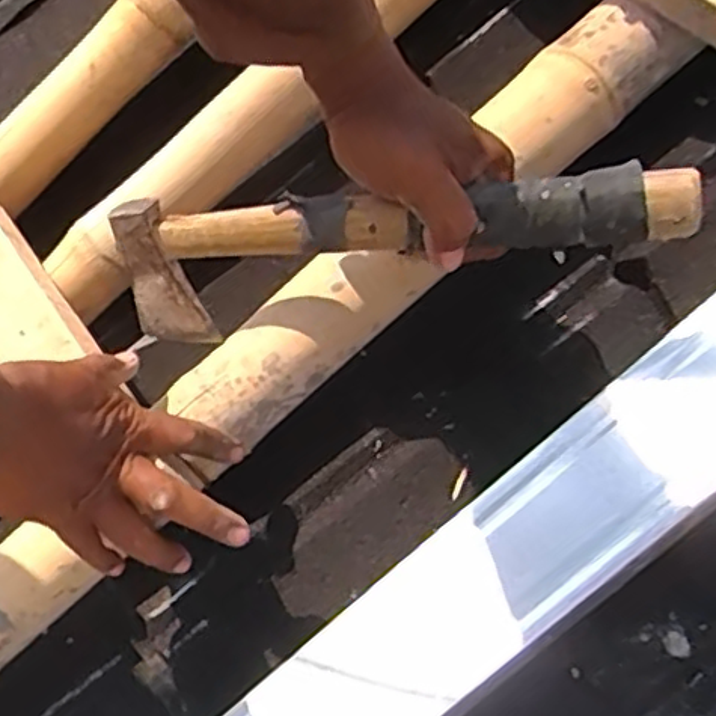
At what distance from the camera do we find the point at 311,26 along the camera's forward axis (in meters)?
0.41

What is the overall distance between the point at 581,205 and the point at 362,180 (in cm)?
10.5

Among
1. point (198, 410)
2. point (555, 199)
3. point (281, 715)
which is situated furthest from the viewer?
point (198, 410)

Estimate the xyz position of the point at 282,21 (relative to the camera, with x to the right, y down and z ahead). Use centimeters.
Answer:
(-3.7, -16.3, 40.9)

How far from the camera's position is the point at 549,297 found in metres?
0.56

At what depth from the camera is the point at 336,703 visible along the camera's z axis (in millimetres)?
466

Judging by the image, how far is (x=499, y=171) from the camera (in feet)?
1.43

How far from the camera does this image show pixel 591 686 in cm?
49.7

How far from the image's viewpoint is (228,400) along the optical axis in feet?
1.70

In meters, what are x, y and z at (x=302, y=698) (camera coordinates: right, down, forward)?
(-0.032, 0.189, 0.473)

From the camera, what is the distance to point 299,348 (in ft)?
1.71

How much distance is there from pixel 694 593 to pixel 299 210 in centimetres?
29.9

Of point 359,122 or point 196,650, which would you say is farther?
point 196,650

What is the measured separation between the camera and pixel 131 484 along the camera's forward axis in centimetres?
46.1

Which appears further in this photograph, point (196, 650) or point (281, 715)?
point (196, 650)

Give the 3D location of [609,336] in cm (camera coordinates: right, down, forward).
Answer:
(14.7, -1.3, 53.5)

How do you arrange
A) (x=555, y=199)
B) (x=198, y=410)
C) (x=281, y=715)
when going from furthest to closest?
(x=198, y=410) > (x=281, y=715) > (x=555, y=199)

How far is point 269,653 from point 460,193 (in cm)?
31.1

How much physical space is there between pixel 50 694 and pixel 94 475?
0.23m

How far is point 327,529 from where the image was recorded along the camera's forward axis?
21.38 inches

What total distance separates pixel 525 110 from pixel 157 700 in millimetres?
443

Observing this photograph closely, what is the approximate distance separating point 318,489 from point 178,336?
13.5cm

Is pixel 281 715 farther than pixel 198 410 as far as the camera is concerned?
No
